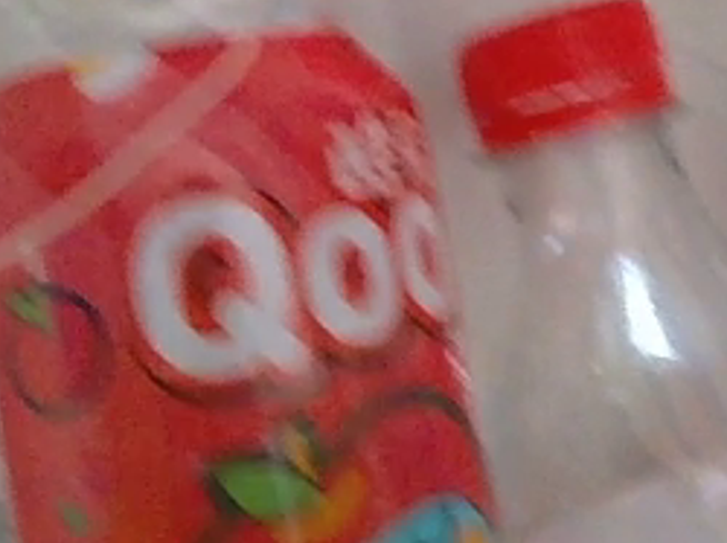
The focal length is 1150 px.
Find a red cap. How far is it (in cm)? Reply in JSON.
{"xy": [574, 68], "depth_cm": 15.4}
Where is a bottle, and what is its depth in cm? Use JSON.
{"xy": [213, 393], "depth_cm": 11.2}
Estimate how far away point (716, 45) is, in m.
0.188
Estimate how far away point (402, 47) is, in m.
0.190
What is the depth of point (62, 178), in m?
0.115
